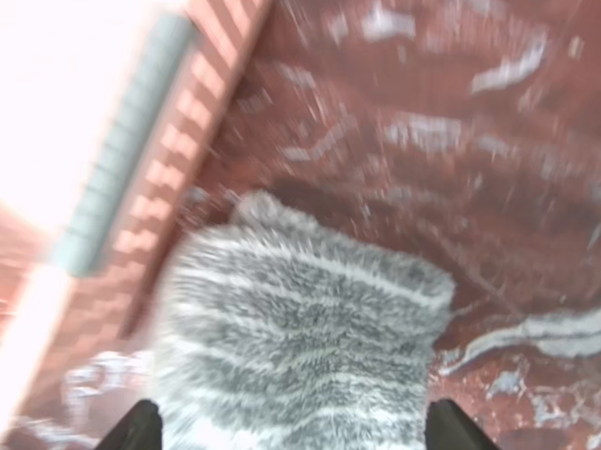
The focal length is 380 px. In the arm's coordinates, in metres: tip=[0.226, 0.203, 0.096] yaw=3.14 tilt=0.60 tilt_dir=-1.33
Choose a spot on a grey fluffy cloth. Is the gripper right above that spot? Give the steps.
Grey fluffy cloth: at (332, 408)
Going straight down, the gripper lands at: (317, 357)
Gap right in the picture ≈ 0.006 m
Gap up in the picture ≈ -0.019 m
Picture right, in the arm's axes = (cos(yaw), sin(yaw)) = (cos(3.14), sin(3.14)) = (-1.000, 0.002)
Picture up, in the arm's axes = (-sin(yaw), cos(yaw)) = (-0.002, -1.000)
Move = gap right · picture right + gap up · picture up = 0.006 · (-1.000, 0.002) + (-0.019) · (-0.002, -1.000) = (-0.006, 0.019) m
Target = tip + move = (0.226, 0.203) + (-0.006, 0.019) = (0.220, 0.222) m
Length of the move = √((-0.006)² + 0.019²) = 0.01992 m
Lined up (within 0.02 m)? 0.01992 < 0.02, so yes
